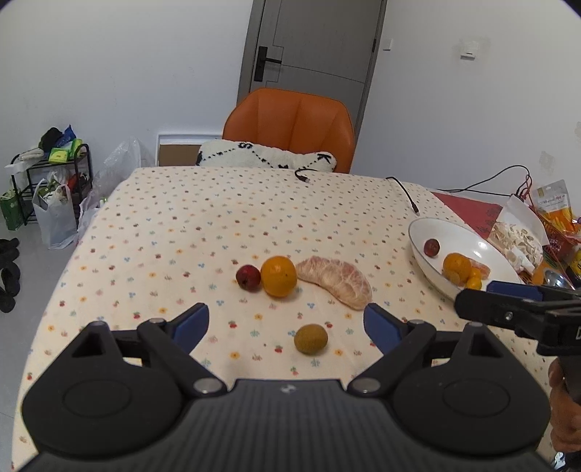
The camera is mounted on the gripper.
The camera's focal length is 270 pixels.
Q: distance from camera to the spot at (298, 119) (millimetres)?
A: 947 mm
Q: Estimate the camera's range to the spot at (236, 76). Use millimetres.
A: 1421 mm
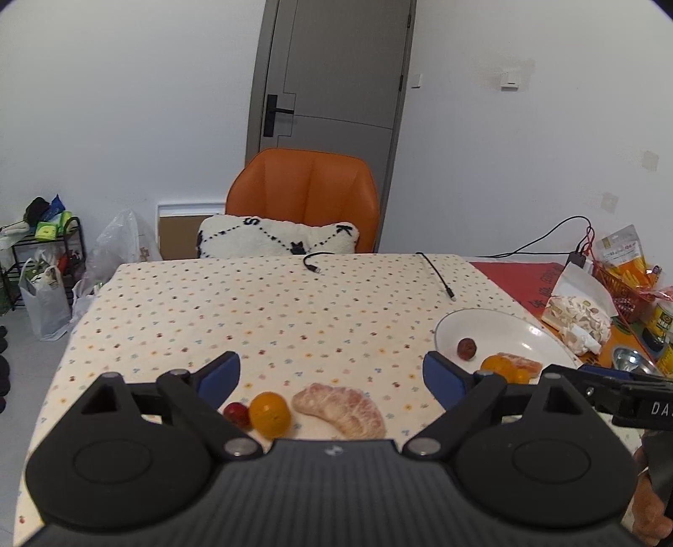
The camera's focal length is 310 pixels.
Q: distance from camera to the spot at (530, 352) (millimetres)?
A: 367 mm
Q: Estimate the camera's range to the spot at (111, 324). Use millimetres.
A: 328 mm
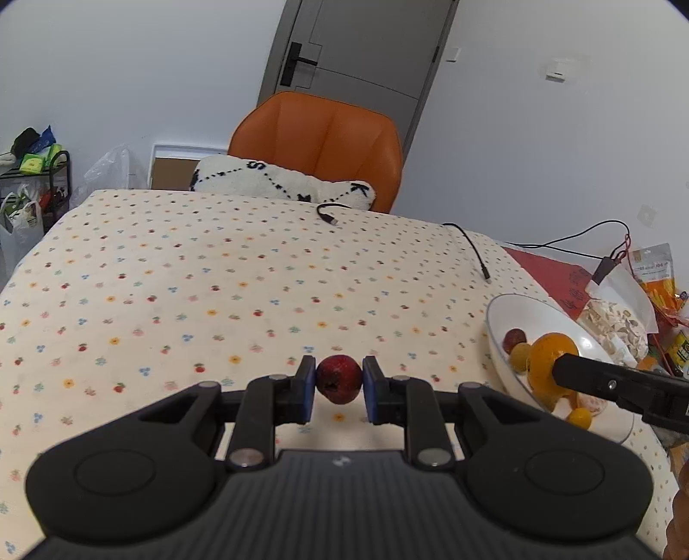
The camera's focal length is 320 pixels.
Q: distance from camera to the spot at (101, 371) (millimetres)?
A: 159 mm
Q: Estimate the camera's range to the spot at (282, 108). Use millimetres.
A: 797 mm
